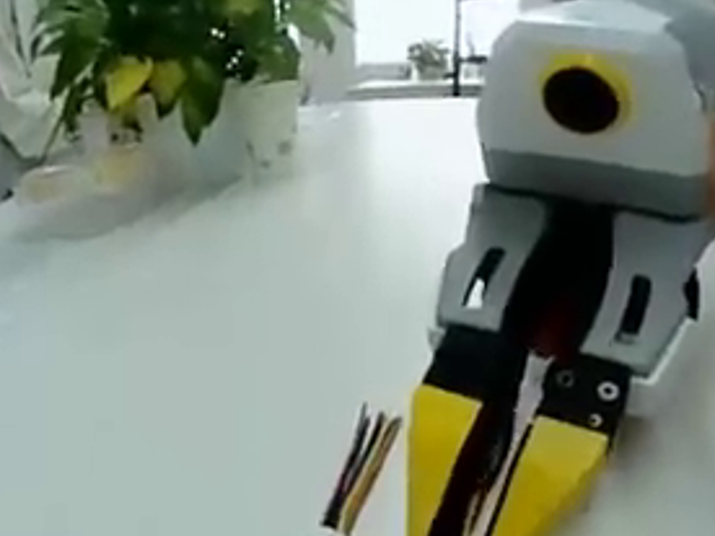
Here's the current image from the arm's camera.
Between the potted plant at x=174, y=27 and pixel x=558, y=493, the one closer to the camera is pixel x=558, y=493.
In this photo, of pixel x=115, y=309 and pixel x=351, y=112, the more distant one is pixel x=351, y=112.
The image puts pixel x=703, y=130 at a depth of 134 millimeters.
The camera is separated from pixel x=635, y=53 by 129 millimeters.
